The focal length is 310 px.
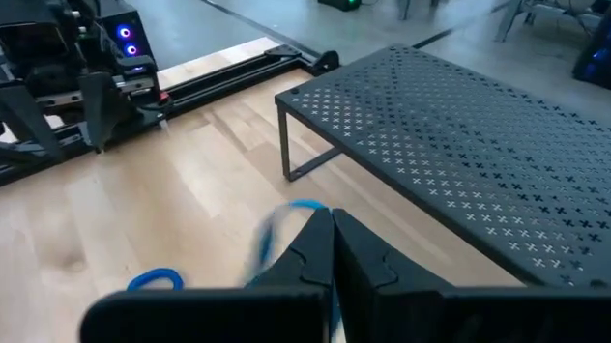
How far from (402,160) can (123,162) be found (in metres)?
0.418

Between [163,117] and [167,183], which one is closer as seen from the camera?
[167,183]

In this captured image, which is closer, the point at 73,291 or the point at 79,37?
the point at 79,37

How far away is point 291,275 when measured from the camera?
6.2 cm

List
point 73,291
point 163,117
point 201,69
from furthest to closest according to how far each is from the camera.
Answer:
point 201,69 → point 163,117 → point 73,291

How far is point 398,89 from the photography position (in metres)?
0.355

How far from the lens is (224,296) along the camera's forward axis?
34 mm

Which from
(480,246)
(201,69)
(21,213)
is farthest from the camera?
(201,69)

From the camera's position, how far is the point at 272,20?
9.679 ft

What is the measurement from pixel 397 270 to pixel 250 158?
1.409 feet

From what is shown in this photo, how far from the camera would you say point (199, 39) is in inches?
108.64

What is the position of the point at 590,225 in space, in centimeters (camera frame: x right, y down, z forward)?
(20.3, 3.9, 22.3)

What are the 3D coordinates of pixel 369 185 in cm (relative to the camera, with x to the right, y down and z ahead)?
(8.9, 2.0, 43.6)

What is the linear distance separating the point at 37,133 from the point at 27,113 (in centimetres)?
1.9

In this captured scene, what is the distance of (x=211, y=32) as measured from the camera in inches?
112.60

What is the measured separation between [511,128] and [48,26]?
0.432 metres

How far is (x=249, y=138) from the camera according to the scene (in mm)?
514

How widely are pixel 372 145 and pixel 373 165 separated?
0.084 feet

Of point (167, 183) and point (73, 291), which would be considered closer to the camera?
point (73, 291)

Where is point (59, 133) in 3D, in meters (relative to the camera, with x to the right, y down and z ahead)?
(-0.400, -0.061, 0.504)

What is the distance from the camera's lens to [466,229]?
225 millimetres

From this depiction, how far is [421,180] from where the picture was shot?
258 mm

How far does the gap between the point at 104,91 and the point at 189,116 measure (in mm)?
276
